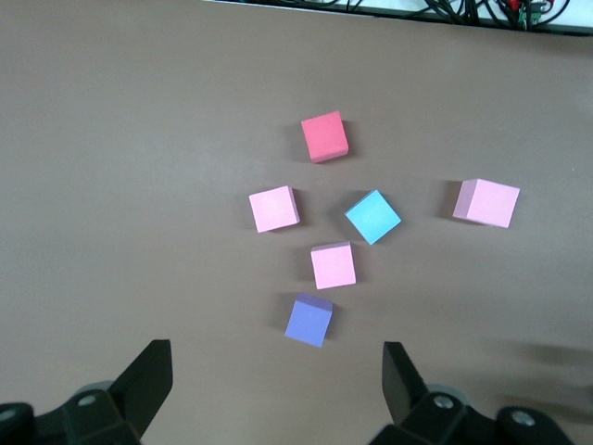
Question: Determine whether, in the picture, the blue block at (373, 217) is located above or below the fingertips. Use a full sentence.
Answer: The blue block at (373, 217) appears above the fingertips in the picture.

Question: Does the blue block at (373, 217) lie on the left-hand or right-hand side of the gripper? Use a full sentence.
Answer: The blue block at (373, 217) is positioned to the gripper's right.

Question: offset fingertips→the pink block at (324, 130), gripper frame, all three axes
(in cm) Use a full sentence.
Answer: The fingertips will meet the pink block at (324, 130) after a gripper-frame move of 4.8 cm to the right, 17.4 cm up and 39.8 cm forward.

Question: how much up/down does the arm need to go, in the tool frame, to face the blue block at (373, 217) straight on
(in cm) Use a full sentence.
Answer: In the gripper's own frame, the blue block at (373, 217)'s up/down displacement from the approach line is 4.2 cm up.

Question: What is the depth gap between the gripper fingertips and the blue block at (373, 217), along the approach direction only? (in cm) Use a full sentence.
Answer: For the fingertips to be even with the blue block at (373, 217), the arm must advance 38.7 cm.

